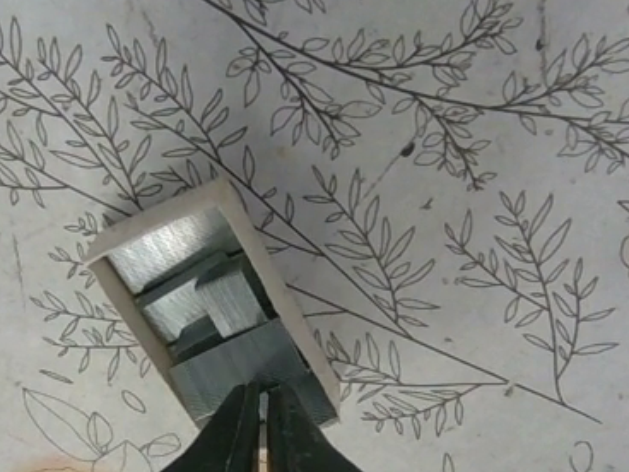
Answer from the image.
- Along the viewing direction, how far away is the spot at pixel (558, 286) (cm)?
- Approx. 15.2 centimeters
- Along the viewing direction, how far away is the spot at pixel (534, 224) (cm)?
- Approx. 14.7 centimeters
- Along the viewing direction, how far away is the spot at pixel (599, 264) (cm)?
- Approx. 15.0 centimeters
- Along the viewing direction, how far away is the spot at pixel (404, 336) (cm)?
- Approx. 15.9 centimeters
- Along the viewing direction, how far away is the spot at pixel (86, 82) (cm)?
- Approx. 13.7 centimeters
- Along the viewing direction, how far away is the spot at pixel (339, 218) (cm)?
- Approx. 14.7 centimeters
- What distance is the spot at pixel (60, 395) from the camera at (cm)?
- Approx. 17.0 centimeters
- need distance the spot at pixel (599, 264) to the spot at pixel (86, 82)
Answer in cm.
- Approx. 10.5 centimeters
